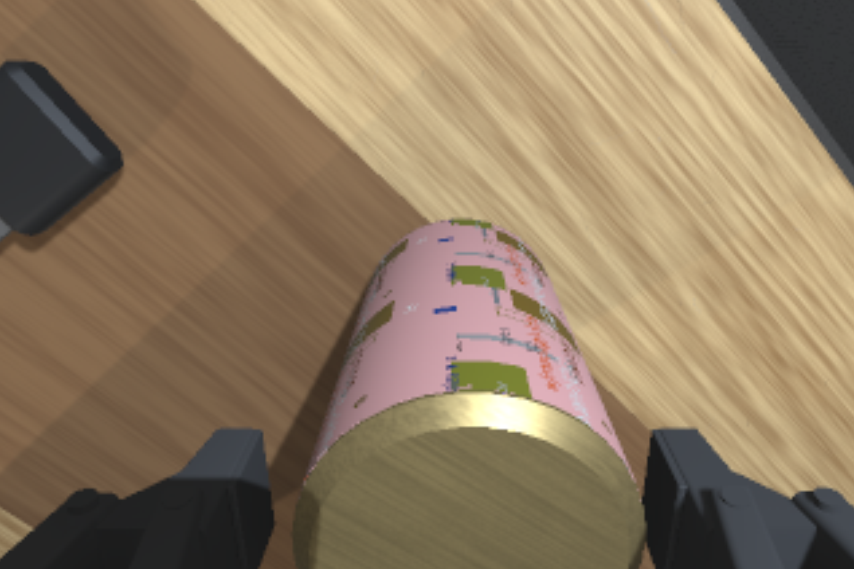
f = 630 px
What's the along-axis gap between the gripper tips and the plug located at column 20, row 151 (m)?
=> 0.09
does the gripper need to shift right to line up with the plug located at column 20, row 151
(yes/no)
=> No
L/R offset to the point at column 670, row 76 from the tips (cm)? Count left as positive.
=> -7
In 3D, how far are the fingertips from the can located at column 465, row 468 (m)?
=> 0.02
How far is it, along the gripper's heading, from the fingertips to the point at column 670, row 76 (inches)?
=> 4
